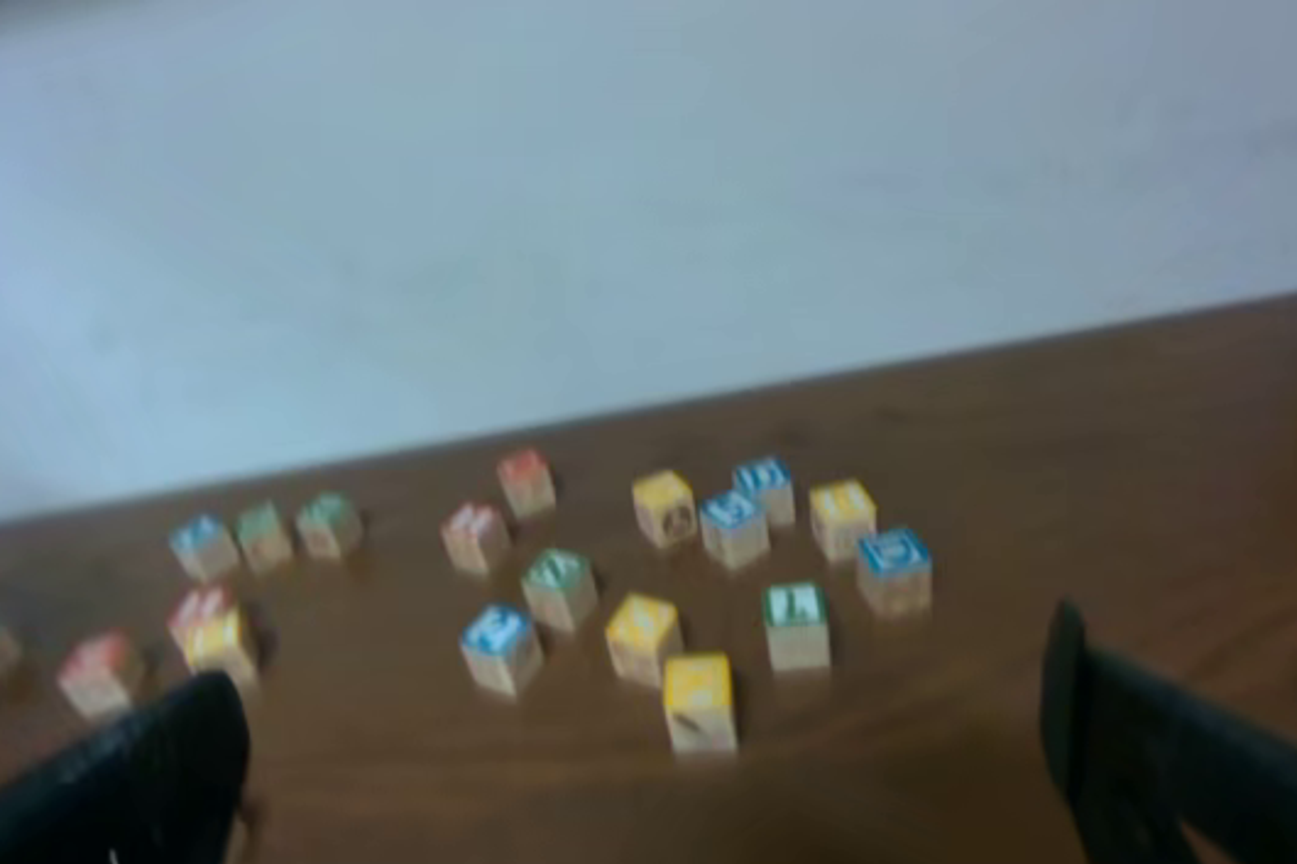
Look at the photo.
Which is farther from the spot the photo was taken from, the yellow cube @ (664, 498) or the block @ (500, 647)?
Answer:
the yellow cube
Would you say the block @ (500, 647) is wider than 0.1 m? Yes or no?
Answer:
no
